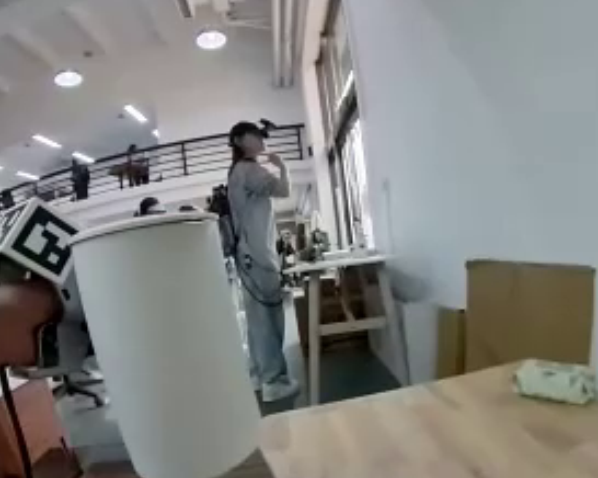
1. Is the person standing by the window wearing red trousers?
No, the trousers are light blue.
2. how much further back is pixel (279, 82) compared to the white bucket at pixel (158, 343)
665 centimetres
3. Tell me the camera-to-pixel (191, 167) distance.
690 centimetres
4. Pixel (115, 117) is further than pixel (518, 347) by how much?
584 centimetres
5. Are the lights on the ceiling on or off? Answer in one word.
On
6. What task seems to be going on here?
A pale cylindrical container seems to be being handled near a wooden table.
